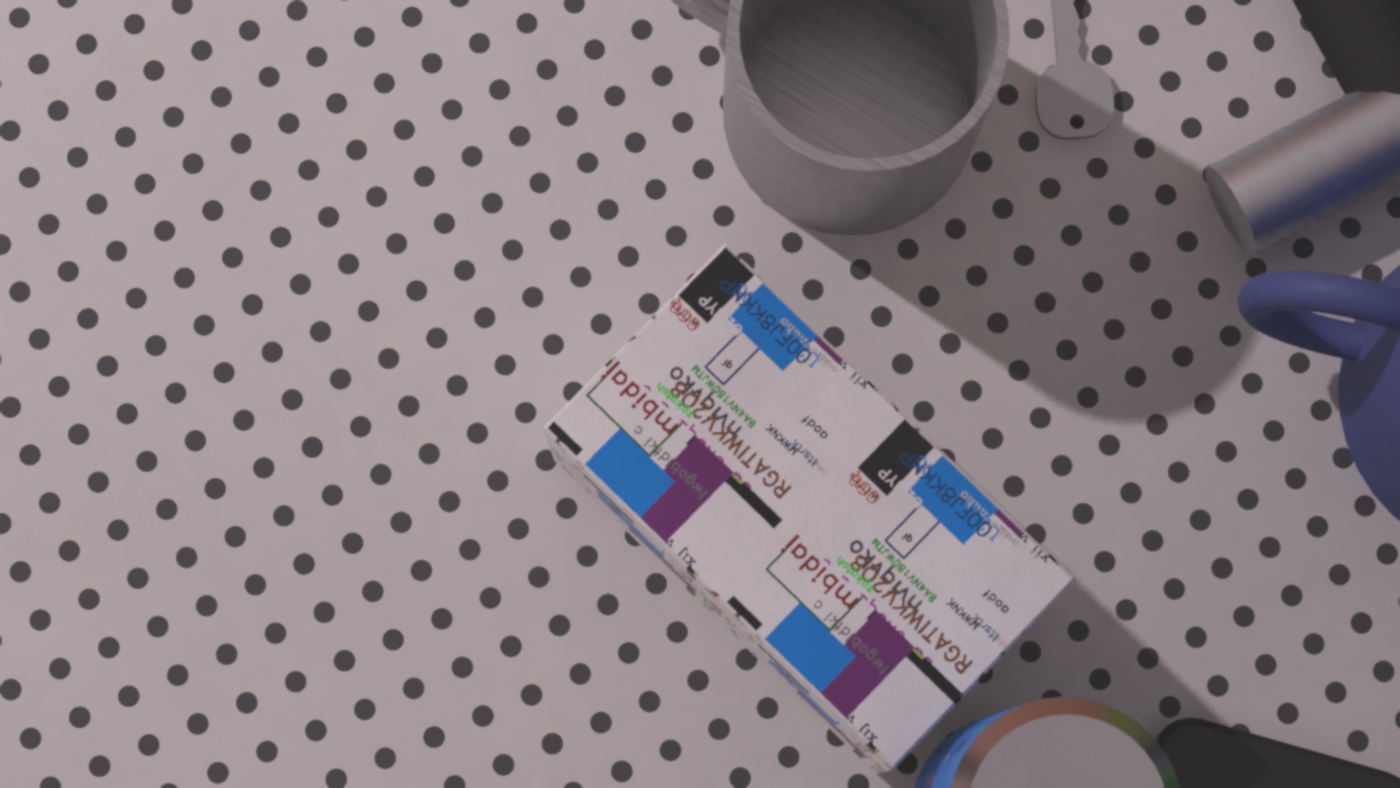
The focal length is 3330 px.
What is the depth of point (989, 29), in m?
0.827
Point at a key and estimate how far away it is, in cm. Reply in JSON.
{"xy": [1072, 84], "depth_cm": 89.6}
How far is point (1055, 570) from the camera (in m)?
0.806
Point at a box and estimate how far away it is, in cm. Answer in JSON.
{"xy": [804, 510], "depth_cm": 80.8}
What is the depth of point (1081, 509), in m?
0.885
